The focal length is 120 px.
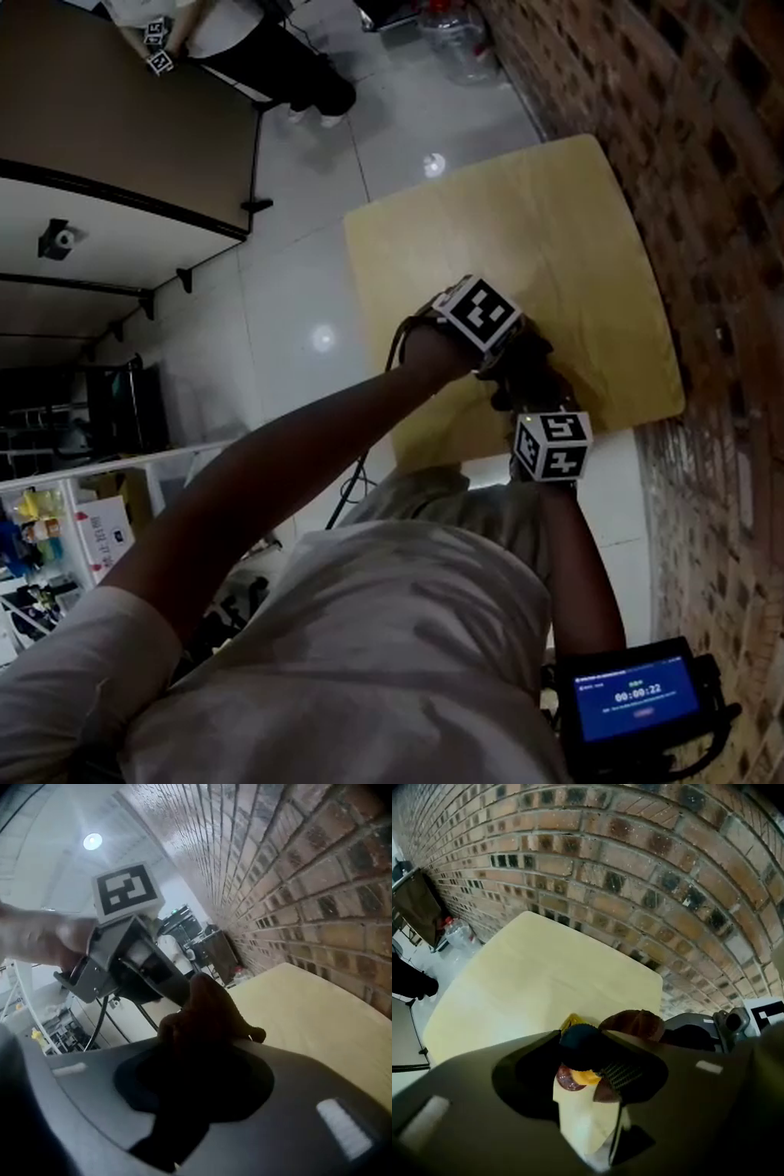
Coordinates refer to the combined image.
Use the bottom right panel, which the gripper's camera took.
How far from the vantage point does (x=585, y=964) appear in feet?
1.141

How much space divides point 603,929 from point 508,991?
1.114ft

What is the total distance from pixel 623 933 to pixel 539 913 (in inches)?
13.00

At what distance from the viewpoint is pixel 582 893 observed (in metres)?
0.276

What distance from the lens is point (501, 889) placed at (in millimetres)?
334

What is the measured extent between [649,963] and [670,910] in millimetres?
201

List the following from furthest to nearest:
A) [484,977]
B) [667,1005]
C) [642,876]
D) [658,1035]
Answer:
[667,1005]
[484,977]
[642,876]
[658,1035]

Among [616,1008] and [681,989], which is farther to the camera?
[681,989]

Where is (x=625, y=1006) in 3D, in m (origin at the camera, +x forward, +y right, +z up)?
(0.320, 0.108, -0.078)

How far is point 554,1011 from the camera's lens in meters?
0.275

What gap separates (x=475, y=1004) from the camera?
22.7cm

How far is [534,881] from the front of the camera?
0.281 m

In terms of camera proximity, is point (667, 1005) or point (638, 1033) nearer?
point (638, 1033)

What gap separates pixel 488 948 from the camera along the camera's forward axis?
29.7 cm

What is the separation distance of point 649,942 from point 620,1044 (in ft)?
1.120

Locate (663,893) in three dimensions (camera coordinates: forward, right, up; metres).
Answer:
(0.200, 0.174, 0.191)

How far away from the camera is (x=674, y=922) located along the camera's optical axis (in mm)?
239

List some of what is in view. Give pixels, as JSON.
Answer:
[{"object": "bottle", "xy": [579, 1038]}]
